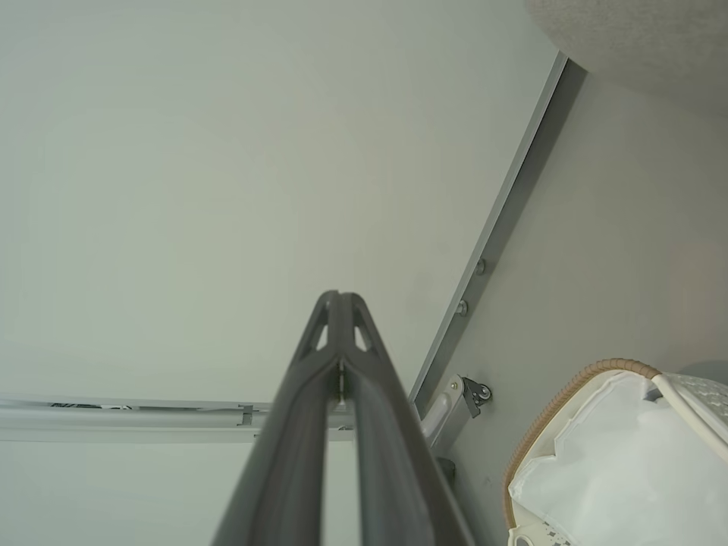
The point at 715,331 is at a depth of 42.8 cm.
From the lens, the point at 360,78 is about 54.0 cm away.
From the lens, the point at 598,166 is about 59.1 cm away.
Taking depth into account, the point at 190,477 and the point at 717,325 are 81.0 cm apart.
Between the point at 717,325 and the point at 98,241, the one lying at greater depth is the point at 98,241.
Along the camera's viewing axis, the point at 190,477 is 65.9 cm out.
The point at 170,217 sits 58.5 cm from the camera.
